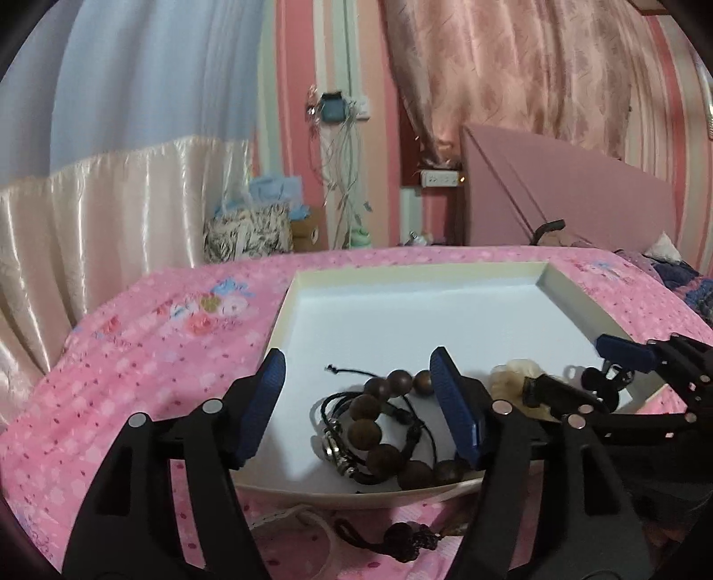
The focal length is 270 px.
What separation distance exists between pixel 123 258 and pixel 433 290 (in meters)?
0.523

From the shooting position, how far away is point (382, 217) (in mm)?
1043

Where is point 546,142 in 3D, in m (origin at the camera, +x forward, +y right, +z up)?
(0.840, 0.802, 0.604)

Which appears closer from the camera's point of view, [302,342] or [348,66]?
[302,342]

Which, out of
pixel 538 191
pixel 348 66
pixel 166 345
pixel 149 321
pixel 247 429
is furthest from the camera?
pixel 538 191

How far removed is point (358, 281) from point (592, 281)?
348 mm

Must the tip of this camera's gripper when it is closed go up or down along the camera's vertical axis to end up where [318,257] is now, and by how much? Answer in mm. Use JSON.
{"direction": "up", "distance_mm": 77}

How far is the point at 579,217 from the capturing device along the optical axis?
35.87 inches

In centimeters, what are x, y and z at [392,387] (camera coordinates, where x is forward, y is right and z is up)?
(17.6, 2.4, -6.9)

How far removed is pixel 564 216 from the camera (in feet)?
2.989

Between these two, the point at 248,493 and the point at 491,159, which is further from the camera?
the point at 491,159

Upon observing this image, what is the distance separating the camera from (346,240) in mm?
1065

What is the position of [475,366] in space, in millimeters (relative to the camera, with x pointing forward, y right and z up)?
(208, 99, -67)

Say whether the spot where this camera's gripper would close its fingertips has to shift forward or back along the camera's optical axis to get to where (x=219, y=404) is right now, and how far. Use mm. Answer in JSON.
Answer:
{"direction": "back", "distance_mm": 58}

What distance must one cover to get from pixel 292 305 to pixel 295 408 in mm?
116

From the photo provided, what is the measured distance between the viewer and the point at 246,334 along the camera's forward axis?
25.8cm

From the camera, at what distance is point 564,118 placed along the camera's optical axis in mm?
796

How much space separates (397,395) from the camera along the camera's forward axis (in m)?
0.178

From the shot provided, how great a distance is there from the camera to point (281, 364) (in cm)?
10.8

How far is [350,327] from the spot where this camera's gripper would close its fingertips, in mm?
137

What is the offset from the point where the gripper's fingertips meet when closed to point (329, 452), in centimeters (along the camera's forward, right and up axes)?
(0.6, -1.5, -6.0)

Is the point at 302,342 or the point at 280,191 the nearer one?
the point at 302,342

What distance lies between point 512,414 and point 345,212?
1016 mm

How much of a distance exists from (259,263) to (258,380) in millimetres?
327

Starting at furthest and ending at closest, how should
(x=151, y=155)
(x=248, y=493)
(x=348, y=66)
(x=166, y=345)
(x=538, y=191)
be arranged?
(x=538, y=191)
(x=348, y=66)
(x=151, y=155)
(x=166, y=345)
(x=248, y=493)

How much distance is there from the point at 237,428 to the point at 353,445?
8.8cm

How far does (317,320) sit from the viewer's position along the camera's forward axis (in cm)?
27.7
